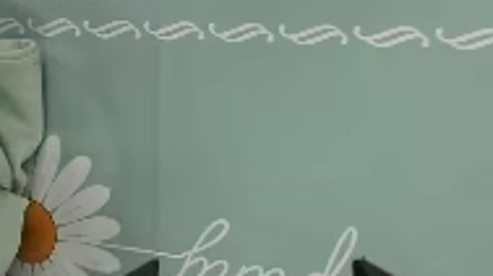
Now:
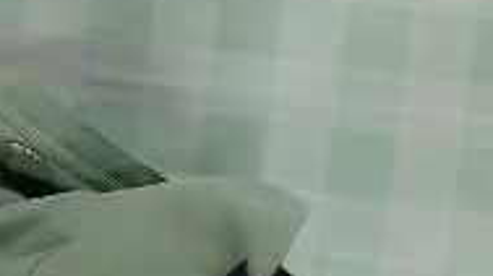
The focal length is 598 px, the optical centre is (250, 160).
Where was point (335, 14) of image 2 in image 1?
out of view
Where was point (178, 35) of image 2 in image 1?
out of view
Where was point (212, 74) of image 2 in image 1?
out of view
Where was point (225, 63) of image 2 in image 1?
out of view
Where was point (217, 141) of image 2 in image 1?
out of view
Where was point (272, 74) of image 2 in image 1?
out of view
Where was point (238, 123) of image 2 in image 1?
out of view
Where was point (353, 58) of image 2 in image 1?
out of view
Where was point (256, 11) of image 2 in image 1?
out of view
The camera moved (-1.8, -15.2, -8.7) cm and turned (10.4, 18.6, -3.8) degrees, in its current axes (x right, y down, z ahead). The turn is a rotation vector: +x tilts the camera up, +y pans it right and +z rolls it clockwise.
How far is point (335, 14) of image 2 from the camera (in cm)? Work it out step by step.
Match in image 1: out of view, so can't triangulate
Depth by eye ≈ 36.8 cm
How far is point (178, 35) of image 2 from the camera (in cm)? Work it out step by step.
Match in image 1: out of view, so can't triangulate
Depth by eye ≈ 36.9 cm
